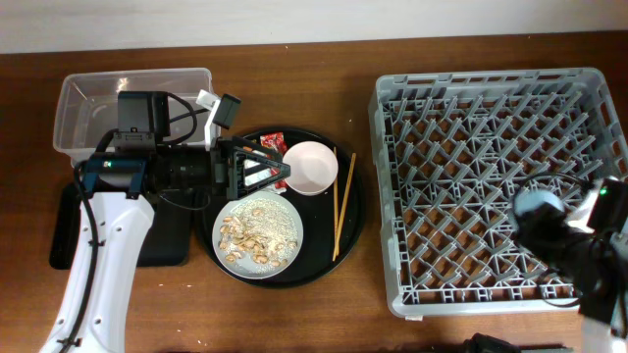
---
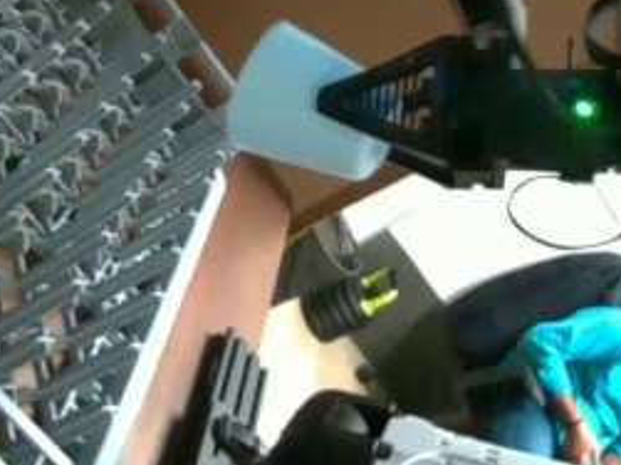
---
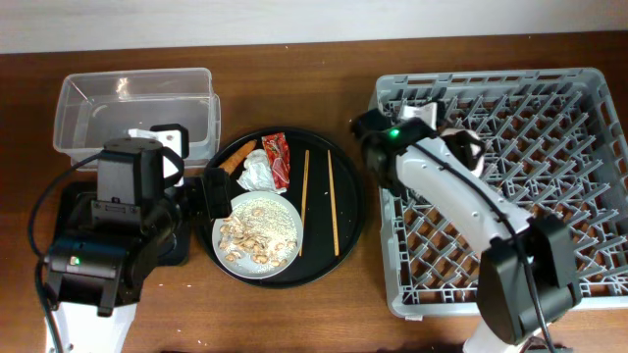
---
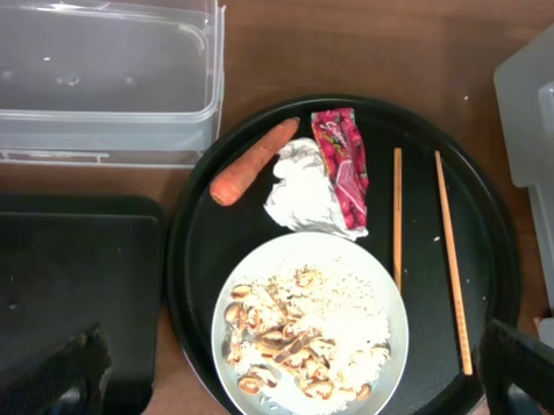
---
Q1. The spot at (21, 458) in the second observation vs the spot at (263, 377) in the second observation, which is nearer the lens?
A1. That would be the spot at (21, 458) in the second observation.

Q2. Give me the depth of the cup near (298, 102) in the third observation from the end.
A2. Close to 0.44 meters.

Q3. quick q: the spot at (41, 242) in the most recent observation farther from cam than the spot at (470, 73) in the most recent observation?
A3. No.

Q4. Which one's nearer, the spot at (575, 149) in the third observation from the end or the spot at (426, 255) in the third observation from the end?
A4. Looks like the spot at (575, 149) in the third observation from the end.

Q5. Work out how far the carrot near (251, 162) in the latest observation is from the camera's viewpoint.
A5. About 0.38 meters.

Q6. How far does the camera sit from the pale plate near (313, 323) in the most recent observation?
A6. I'd say 0.36 meters.

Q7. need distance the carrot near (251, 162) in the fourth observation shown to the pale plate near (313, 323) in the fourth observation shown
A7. About 0.17 meters, straight-line.

